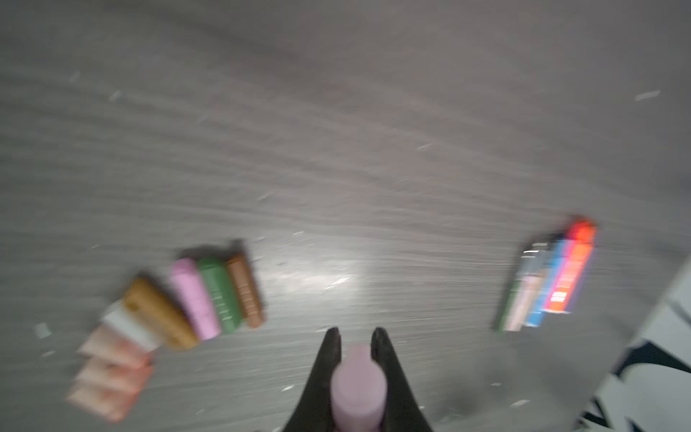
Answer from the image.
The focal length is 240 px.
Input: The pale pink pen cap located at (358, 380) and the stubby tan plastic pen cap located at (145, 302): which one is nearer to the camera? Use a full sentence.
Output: Of the pale pink pen cap located at (358, 380) and the stubby tan plastic pen cap located at (145, 302), the shallower in depth is the pale pink pen cap.
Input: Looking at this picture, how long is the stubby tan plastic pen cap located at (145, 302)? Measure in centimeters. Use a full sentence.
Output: The actual length of the stubby tan plastic pen cap located at (145, 302) is close to 5.7 cm.
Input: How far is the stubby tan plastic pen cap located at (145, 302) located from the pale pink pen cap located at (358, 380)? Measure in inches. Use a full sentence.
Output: Between the stubby tan plastic pen cap located at (145, 302) and the pale pink pen cap located at (358, 380), the distance is 6.3 in.
